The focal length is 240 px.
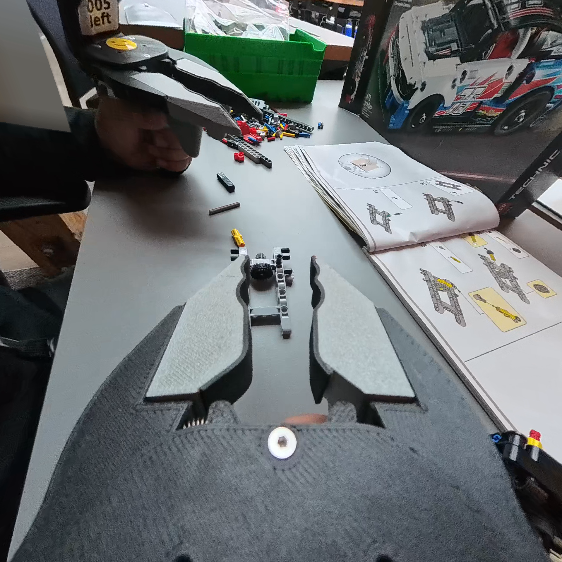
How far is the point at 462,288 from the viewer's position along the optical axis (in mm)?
233

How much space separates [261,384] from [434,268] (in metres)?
0.212

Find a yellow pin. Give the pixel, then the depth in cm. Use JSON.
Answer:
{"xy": [238, 238], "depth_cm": 24.5}

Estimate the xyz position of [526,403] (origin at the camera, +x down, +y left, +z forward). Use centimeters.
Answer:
(8.9, -17.8, 17.1)

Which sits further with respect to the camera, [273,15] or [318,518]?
[273,15]

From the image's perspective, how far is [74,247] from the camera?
937mm

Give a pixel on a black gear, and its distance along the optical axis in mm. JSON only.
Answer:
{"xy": [260, 270], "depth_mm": 210}

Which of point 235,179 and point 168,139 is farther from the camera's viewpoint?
point 235,179

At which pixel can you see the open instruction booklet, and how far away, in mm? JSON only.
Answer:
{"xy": [410, 213], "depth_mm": 295}

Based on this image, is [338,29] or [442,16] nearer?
[442,16]

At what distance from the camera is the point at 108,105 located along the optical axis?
0.241 m

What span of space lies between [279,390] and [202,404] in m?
0.113

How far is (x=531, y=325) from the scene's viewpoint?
0.214 m

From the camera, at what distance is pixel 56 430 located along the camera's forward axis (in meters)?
0.140

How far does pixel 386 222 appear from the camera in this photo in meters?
0.282

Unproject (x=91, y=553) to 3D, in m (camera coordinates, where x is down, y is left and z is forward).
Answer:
(0.042, 0.029, 0.037)

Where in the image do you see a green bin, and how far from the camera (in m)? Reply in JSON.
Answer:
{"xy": [255, 66], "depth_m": 0.486}

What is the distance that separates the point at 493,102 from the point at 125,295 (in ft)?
1.522

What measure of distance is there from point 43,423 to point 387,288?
0.275 meters

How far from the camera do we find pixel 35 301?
0.296 metres

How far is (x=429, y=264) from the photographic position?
9.91 inches
